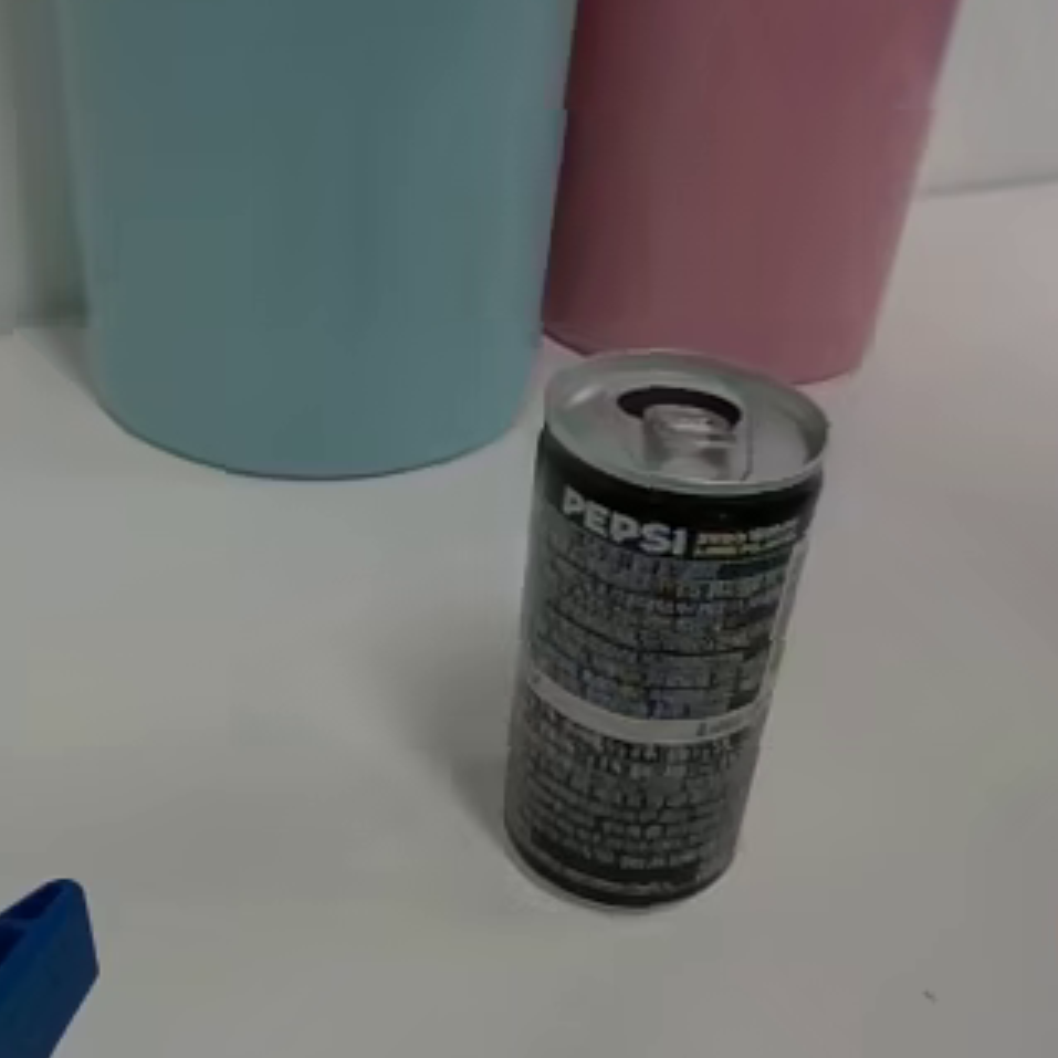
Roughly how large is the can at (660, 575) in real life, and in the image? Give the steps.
Real size ≈ 11.2 cm
Edge pixels: (606, 902), (696, 359)
Apparent size = sqrt((696 - 606)^2 + (902 - 359)^2) = 550 px
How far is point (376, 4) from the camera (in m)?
0.337
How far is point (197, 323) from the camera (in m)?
0.384
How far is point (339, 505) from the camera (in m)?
0.399
